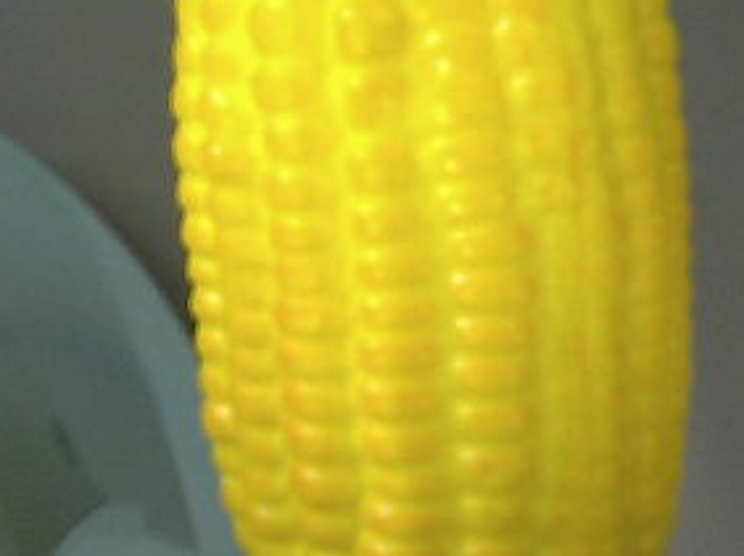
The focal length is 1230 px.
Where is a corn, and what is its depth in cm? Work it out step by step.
Pixel: (431, 130)
Opposite edges: (193, 299), (687, 266)
Span in pixels = sqrt((687 - 193)**2 + (299 - 266)**2) = 495 px
Actual span ~ 4.9 cm
Depth = focal length * actual span / span in pixels = 1230 * 4.9 / 495 = 12.2 cm
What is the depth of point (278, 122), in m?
0.114
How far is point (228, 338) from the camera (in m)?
0.121
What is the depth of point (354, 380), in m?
0.114
